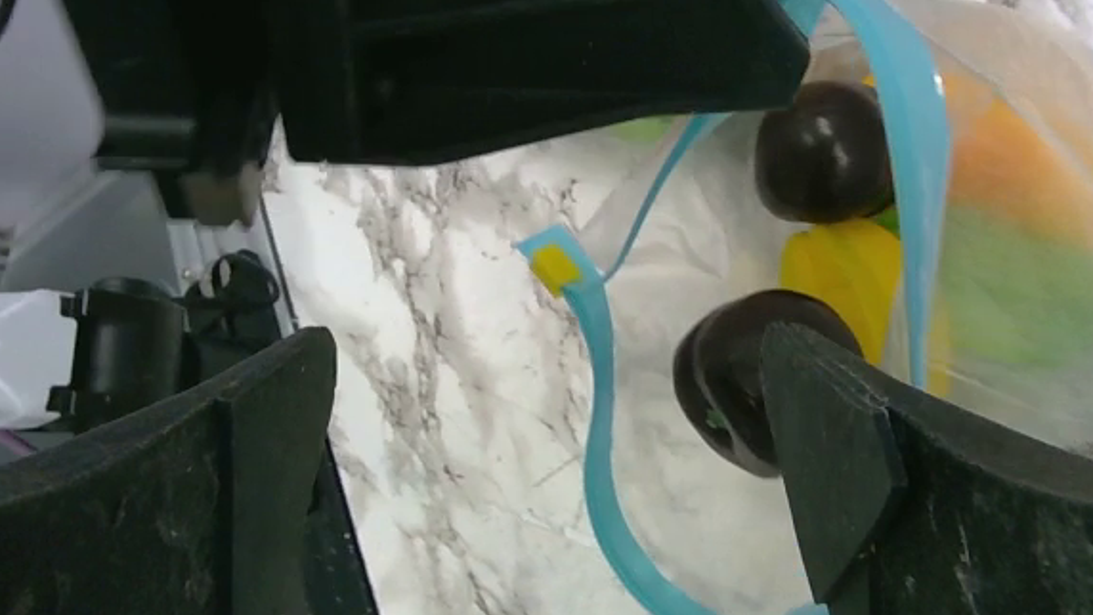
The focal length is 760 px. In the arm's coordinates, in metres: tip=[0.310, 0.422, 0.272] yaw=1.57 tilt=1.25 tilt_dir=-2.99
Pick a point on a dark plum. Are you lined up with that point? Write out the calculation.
Dark plum: pixel (717, 363)
Where the gripper would land, going straight down: (705, 407)
Gap right in the image: about 0.006 m
Gap up in the image: about 0.014 m
Image right, in the arm's axes = (cos(yaw), sin(yaw)) = (cos(1.57), sin(1.57)) = (0.001, 1.000)
Image up, in the arm's axes = (-sin(yaw), cos(yaw)) = (-1.000, 0.001)
Move = gap right * image right + gap up * image up = 0.006 * (0.001, 1.000) + 0.014 * (-1.000, 0.001) = (-0.014, 0.006) m
Target = tip + move = (0.310, 0.422) + (-0.014, 0.006) = (0.296, 0.428) m
Distance to move = sqrt((-0.014)^2 + 0.006^2) = 0.015 m
Lined up (within 0.02 m)? 0.015 < 0.02, so yes
